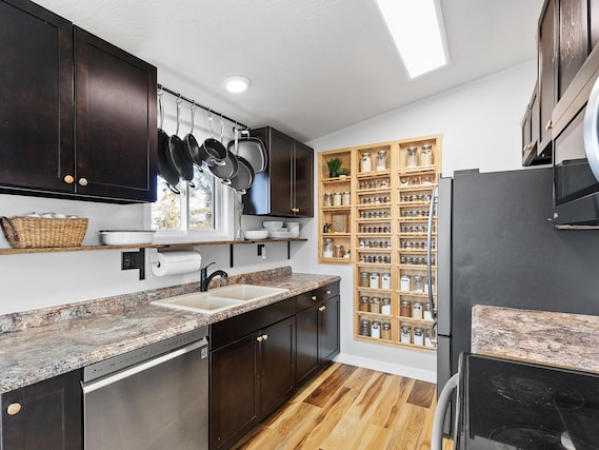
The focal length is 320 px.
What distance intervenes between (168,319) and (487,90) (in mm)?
3030

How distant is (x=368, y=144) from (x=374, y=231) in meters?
0.88

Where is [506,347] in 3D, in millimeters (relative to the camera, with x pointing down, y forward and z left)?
(450, 1182, -763)

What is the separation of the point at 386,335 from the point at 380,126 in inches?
81.3

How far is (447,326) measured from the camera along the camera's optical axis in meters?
1.97

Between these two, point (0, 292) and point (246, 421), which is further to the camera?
point (246, 421)

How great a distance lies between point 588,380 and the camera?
2.86ft

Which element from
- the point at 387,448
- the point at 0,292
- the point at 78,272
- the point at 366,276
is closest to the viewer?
the point at 0,292

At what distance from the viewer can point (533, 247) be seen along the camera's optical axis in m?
1.74

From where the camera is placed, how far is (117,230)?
1883mm

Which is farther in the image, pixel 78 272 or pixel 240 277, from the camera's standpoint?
pixel 240 277

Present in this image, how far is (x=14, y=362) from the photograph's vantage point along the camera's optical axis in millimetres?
1096

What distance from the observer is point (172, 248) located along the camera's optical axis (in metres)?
2.17

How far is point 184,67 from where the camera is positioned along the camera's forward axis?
191 cm

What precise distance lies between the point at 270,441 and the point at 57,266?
162 centimetres

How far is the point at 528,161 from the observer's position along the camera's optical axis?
2044 mm

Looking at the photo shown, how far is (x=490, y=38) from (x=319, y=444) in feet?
9.44

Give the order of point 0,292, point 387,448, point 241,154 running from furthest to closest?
point 241,154 → point 387,448 → point 0,292

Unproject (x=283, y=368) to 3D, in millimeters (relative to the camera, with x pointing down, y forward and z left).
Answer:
(1068, 2378, 119)

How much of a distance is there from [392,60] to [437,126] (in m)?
1.00

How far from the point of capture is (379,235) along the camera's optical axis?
3.16m

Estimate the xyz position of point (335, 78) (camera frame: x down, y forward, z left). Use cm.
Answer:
(-106, 231, -26)

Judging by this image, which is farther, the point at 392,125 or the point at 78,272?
the point at 392,125
